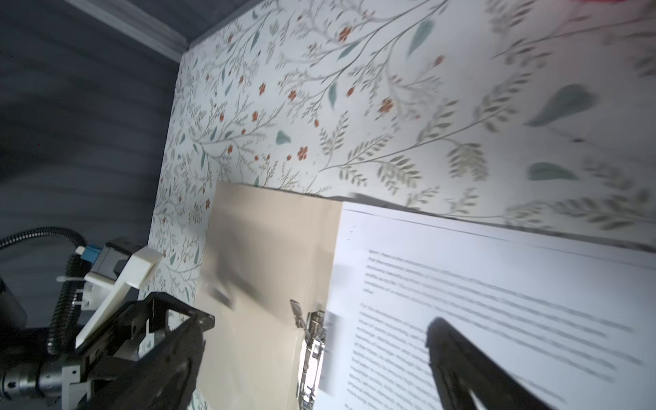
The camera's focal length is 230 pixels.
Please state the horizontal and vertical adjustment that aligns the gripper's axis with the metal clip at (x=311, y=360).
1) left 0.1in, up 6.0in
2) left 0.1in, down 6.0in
2) left 0.1in, down 6.0in
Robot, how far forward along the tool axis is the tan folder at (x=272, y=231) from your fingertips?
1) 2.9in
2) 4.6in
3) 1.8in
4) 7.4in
4) 7.4in
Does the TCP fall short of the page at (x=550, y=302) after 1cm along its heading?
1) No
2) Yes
2) Yes
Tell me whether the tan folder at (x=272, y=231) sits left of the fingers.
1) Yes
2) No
1) Yes
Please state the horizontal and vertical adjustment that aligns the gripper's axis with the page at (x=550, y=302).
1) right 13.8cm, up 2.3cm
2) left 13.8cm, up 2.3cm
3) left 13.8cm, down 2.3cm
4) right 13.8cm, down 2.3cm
4) right 13.8cm, down 2.3cm
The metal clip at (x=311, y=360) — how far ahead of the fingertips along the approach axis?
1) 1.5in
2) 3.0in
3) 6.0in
2) 3.0in
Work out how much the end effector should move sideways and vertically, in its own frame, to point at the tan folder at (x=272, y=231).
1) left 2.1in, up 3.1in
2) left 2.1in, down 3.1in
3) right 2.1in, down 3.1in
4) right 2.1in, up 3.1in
2) left 2.1in, down 3.1in
